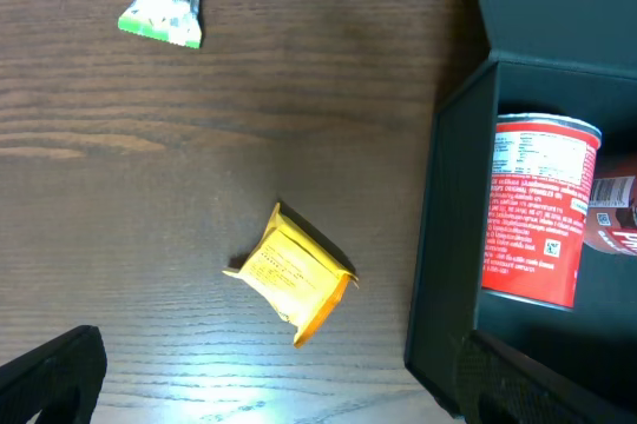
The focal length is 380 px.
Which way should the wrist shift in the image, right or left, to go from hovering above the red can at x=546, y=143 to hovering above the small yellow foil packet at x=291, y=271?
left
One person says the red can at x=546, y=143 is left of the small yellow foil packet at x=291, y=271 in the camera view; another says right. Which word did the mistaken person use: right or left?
left
